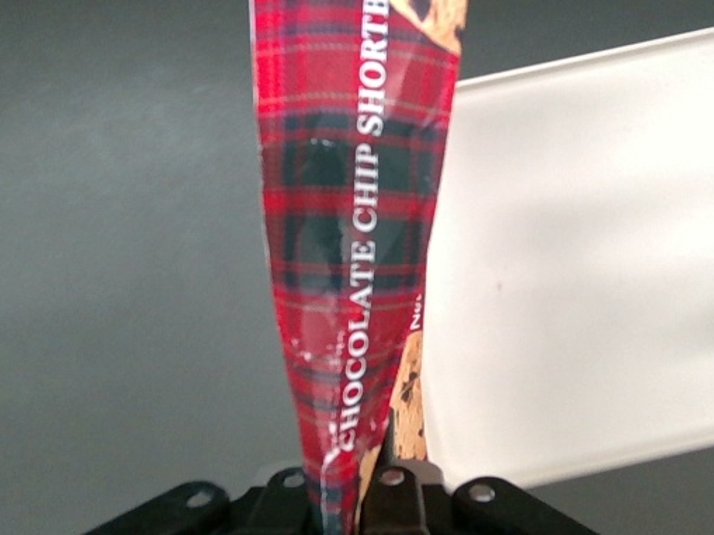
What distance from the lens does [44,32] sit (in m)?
0.32

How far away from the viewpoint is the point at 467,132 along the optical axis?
1.063 feet

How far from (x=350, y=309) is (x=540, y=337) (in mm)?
283

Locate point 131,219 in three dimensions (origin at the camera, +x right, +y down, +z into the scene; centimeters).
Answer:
(-13.8, -3.0, 34.3)

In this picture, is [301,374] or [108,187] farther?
[108,187]

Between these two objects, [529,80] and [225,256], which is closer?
[529,80]

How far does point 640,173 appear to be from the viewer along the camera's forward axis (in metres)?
0.33

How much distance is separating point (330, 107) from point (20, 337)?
350 millimetres

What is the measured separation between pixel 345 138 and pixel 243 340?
0.28m

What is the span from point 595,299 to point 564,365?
0.05 m

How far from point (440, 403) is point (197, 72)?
0.26 meters

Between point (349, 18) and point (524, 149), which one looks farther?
point (524, 149)

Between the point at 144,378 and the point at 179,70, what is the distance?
0.20 m

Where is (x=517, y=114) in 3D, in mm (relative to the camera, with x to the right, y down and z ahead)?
(97, -92, 321)

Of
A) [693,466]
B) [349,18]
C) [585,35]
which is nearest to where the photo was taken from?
[349,18]

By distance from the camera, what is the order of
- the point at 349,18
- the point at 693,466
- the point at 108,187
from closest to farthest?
1. the point at 349,18
2. the point at 108,187
3. the point at 693,466

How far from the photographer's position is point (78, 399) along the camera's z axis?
0.37 meters

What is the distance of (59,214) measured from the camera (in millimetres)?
343

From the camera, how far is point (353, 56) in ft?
0.28

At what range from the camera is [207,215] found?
1.118 feet

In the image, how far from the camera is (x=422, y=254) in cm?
10.1

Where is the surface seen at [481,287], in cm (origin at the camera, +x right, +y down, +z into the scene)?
(7.9, 1.2, 34.3)

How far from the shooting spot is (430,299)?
0.34 m
